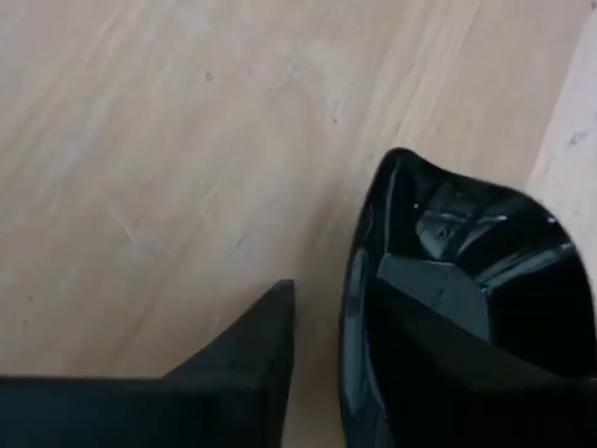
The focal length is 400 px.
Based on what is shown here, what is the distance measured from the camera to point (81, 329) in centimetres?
8.6

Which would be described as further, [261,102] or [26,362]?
[261,102]

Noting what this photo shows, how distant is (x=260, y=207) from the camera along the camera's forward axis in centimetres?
10.6

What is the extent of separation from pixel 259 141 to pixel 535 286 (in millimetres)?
85

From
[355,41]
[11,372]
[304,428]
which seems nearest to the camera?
[11,372]

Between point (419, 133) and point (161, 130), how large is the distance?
79 millimetres

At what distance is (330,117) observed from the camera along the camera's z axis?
0.385 feet

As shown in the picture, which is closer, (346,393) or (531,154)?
(346,393)

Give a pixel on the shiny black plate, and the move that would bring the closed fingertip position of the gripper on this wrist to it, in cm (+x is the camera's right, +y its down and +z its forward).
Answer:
(472, 286), offset (4.1, -0.2, 0.4)

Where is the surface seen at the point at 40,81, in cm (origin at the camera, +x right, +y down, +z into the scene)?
(-5.8, -3.2, 8.9)

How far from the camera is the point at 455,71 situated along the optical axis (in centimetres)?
13.9

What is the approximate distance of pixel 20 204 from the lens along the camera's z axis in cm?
8.5

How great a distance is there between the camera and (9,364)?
80mm

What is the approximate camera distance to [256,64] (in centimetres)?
11.0

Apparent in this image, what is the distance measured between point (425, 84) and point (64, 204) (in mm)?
112

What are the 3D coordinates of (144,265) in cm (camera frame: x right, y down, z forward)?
(-3.6, 1.0, 9.3)

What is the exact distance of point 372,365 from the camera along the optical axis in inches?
3.67

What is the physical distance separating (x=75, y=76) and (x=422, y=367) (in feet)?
0.317
